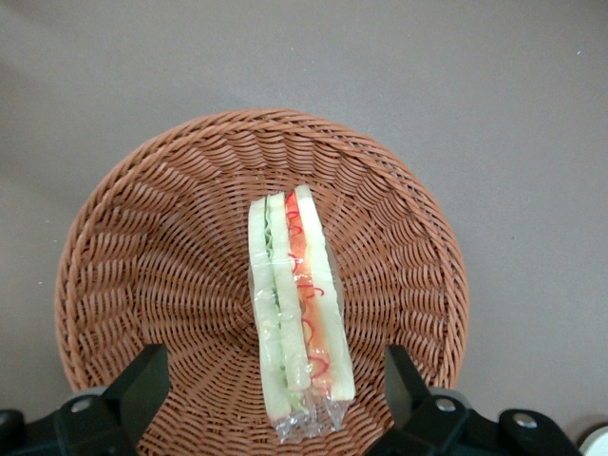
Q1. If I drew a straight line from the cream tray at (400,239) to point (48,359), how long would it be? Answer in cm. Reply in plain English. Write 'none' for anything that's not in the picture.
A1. none

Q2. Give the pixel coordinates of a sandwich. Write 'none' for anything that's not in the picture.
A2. (295,304)

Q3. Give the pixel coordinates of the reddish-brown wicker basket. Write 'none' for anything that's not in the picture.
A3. (143,248)

